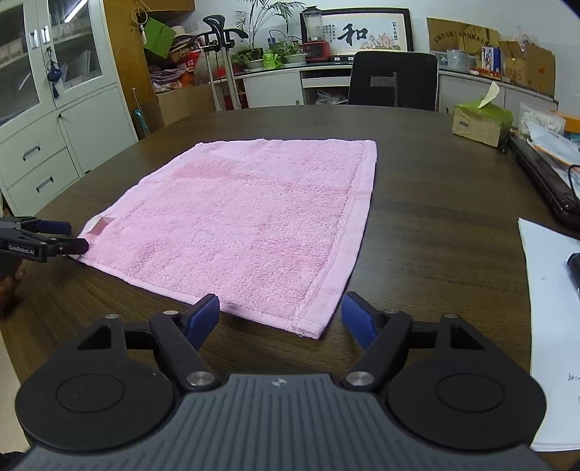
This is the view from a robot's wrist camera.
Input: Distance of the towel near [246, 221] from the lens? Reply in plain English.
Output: 23.5 centimeters from the camera.
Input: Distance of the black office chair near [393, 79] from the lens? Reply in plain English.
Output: 91.7 centimeters from the camera.
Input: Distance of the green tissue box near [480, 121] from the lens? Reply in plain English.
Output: 32.1 centimeters from the camera.
